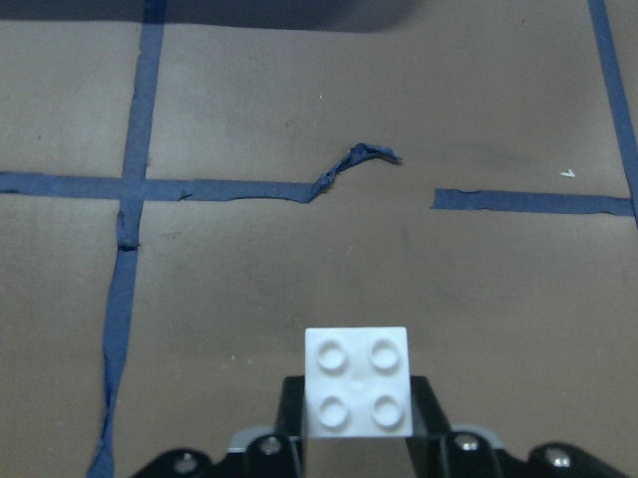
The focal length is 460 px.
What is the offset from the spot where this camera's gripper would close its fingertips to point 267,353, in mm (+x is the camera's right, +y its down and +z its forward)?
(-34, -12, 30)

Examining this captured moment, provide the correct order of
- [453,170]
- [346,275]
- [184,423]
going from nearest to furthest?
[184,423] < [346,275] < [453,170]

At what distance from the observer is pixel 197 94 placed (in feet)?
0.722

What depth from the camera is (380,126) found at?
0.739ft

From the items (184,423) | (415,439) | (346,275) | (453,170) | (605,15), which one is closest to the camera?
(415,439)

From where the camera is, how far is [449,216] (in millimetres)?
215

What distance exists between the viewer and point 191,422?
17.9 cm

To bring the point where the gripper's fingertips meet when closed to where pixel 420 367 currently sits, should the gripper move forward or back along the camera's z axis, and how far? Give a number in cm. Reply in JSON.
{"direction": "forward", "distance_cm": 3.5}

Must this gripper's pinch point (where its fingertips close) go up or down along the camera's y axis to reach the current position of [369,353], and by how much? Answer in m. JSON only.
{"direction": "up", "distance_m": 0.024}

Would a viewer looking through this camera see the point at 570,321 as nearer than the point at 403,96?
Yes

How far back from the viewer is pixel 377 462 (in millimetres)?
182

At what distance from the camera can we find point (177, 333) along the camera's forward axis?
188 millimetres

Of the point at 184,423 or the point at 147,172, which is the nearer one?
the point at 184,423

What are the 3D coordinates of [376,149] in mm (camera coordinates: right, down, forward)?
(24, -41, 219)

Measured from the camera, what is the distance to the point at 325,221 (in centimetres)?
20.8

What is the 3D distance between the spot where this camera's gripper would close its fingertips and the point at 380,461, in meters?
0.039

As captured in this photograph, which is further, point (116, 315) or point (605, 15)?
point (605, 15)

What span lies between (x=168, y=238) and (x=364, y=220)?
86 millimetres

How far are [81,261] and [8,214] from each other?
3.8 centimetres

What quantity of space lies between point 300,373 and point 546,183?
0.489 feet

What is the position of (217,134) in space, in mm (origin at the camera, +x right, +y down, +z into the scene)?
(-50, -47, 215)

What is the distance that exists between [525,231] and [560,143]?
5.4cm

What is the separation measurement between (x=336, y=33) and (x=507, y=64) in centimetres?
9.2

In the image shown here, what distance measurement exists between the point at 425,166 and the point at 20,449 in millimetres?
204

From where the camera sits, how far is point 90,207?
19.9 cm

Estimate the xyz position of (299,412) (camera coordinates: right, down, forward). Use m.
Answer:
(-0.007, 0.049, 0.128)

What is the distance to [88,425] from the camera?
175 mm
